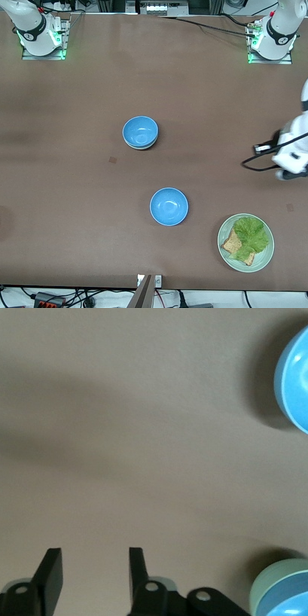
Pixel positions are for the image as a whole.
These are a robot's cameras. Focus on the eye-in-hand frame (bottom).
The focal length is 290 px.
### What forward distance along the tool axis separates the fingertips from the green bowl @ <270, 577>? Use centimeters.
21 cm

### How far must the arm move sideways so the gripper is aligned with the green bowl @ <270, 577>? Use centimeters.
Right by 22 cm

